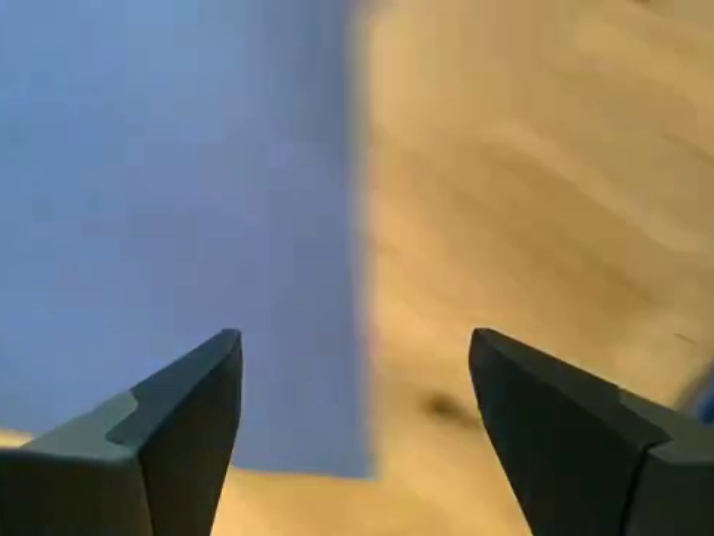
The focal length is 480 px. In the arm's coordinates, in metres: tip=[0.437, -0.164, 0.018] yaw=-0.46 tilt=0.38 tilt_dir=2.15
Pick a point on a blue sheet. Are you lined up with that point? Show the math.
Blue sheet: pixel (100, 191)
Where the gripper would land: (383, 326)
Offset right in the image ≈ -0.087 m
Offset up in the image ≈ 0.035 m
Image right, in the arm's axes = (cos(yaw), sin(yaw)) = (cos(-0.46), sin(-0.46)) = (0.896, -0.444)
Image up, in the arm's axes = (-sin(yaw), cos(yaw)) = (0.444, 0.896)
Move = offset right * image right + offset up * image up = -0.087 * (0.896, -0.444) + 0.035 * (0.444, 0.896) = (-0.062, 0.070) m
Goal = tip + move = (0.437, -0.164) + (-0.062, 0.070) = (0.375, -0.094) m
Distance to move = sqrt((-0.062)^2 + 0.070^2) = 0.094 m
Lined up (within 0.02 m)? 0.094 >= 0.02, so no
